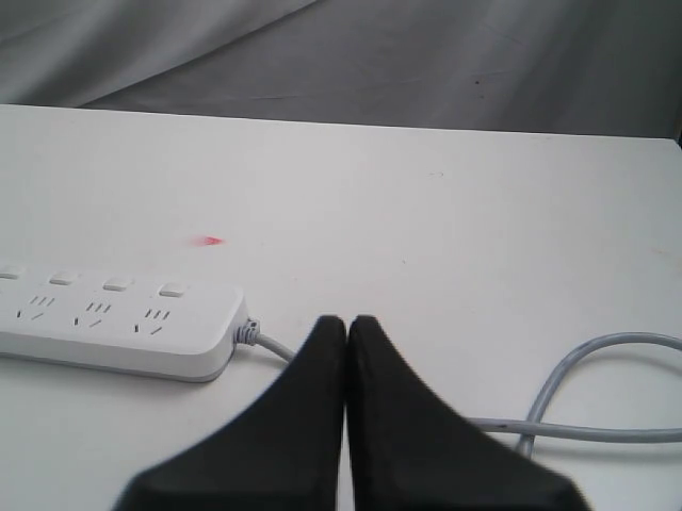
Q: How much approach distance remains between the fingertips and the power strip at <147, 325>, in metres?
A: 0.200 m
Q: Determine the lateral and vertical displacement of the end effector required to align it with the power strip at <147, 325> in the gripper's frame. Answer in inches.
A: Left 4.9 in / down 4.0 in
